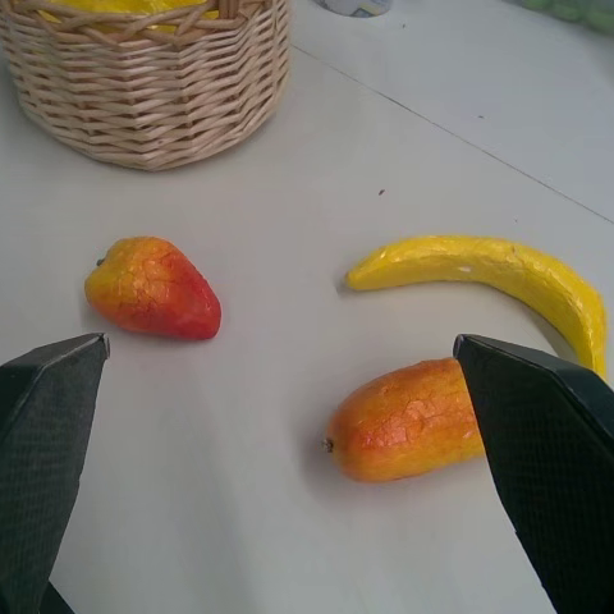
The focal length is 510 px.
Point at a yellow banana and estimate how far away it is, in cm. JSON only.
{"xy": [521, 271], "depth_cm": 28.1}
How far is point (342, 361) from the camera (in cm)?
27.1
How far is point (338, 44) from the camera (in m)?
0.450
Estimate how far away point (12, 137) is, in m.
0.351
